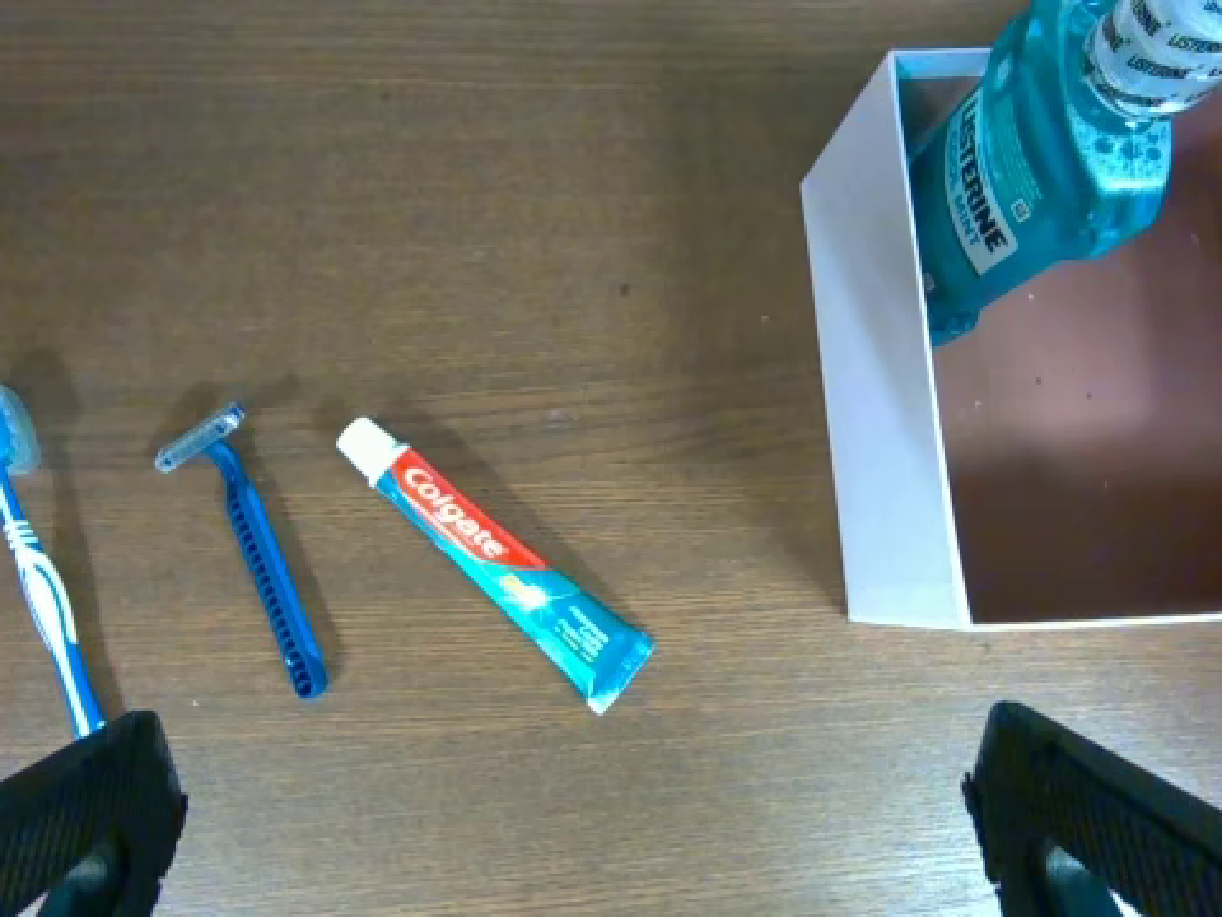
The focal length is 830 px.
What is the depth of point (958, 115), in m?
0.270
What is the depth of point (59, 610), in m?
0.307
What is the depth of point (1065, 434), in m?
0.348
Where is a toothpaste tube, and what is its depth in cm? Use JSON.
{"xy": [589, 640], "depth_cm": 31.5}
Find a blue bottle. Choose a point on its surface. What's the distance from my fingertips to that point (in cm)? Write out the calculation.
Where the fingertips would meet: pixel (574, 753), depth ≈ 9.5 cm
Blue bottle: pixel (1042, 166), depth ≈ 23.5 cm
Ahead = object depth - fingertip depth = 23.5 - 9.5 = 14.0 cm
Right of the fingertips ≈ 13.3 cm
Down from the fingertips ≈ -11.8 cm
Total distance = sqrt(ahead^2 + right^2 + down^2) = sqrt(14.0^2 + 13.3^2 + (-11.8)^2) = 22.6 cm
